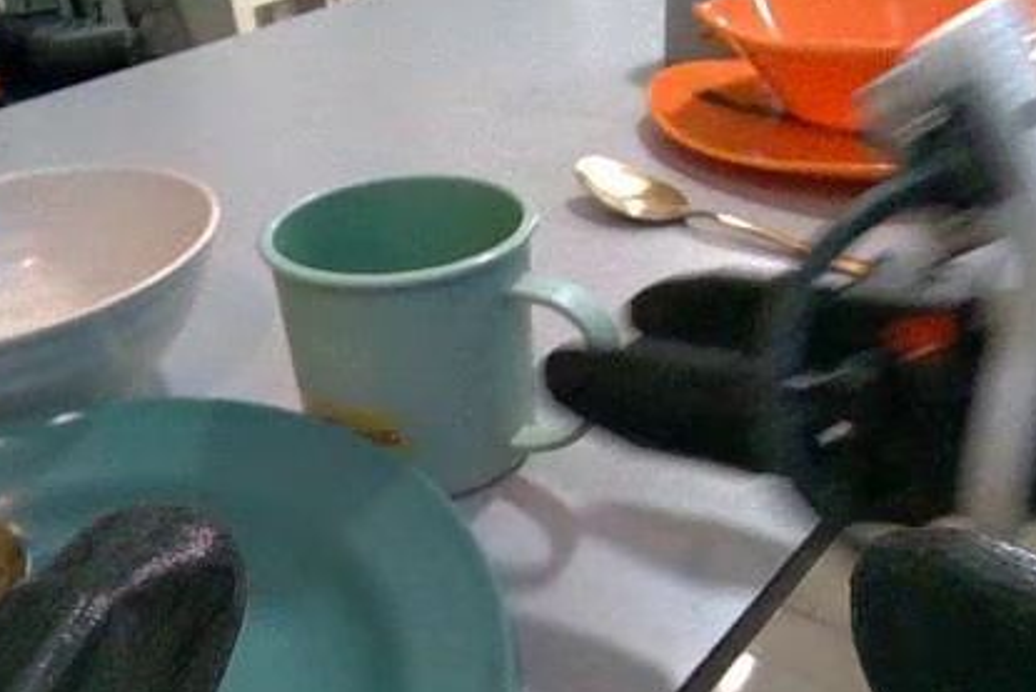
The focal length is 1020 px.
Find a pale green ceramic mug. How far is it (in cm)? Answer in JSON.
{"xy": [405, 286], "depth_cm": 26.2}
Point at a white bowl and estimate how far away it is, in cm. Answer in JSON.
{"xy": [28, 291], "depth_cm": 37.9}
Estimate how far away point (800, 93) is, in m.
0.52
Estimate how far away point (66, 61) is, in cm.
80.4
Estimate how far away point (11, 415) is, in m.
0.30
